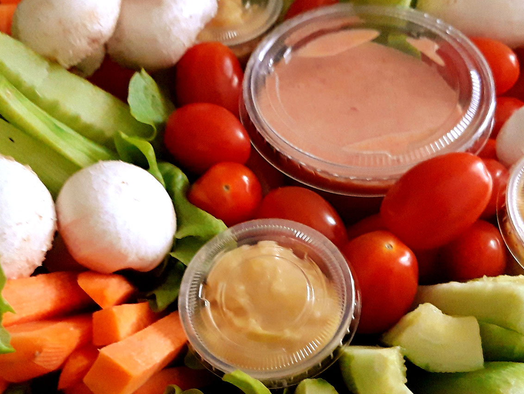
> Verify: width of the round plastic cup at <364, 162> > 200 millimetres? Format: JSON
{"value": false}
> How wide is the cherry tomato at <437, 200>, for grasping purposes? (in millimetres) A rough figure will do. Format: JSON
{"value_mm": 28}
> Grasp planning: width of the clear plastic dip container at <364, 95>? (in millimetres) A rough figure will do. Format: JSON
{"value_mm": 99}
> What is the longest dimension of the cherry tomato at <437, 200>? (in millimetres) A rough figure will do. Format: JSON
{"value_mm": 39}
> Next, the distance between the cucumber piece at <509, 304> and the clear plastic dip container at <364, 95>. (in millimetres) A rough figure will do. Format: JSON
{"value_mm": 110}
